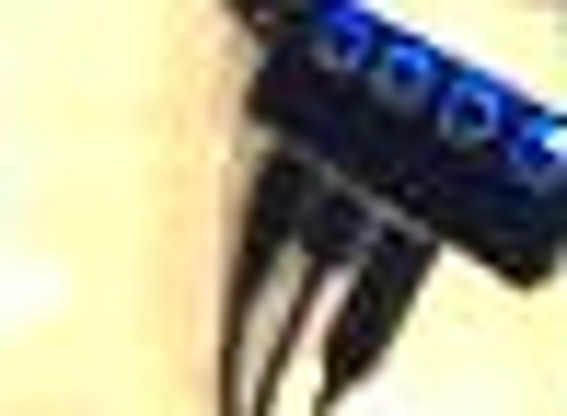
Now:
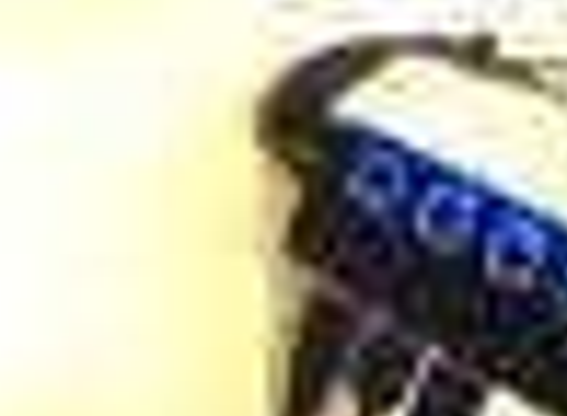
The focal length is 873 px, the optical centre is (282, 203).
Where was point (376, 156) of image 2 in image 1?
[339, 19]
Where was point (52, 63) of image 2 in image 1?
out of view
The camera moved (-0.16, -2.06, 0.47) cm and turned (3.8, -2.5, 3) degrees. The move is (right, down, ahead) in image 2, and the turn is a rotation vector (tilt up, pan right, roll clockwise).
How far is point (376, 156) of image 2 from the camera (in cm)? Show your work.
Same point in image 1: (339, 19)
Lens distortion: small
With the camera's turn undone = (339, 19) rotated by (-3.8, 2.5, -3) degrees = (368, 74)
Shift in y = 74 − 156 = -82 px
Pixels from centre = 74 − 203 = -129 px
Depth = (focal length × move down − pixels from centre × move ahead) ÷ shift = (873 × (-2.06) − (-129) × 0.47) ÷ (-82) = (-1798.38 − (-60.63)) ÷ (-82) = -1737.75 ÷ (-82) = 21.2 cm
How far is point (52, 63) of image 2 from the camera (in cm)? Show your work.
Same point in image 1: out of view, so can't triangulate
Depth by eye ≈ 21.8 cm
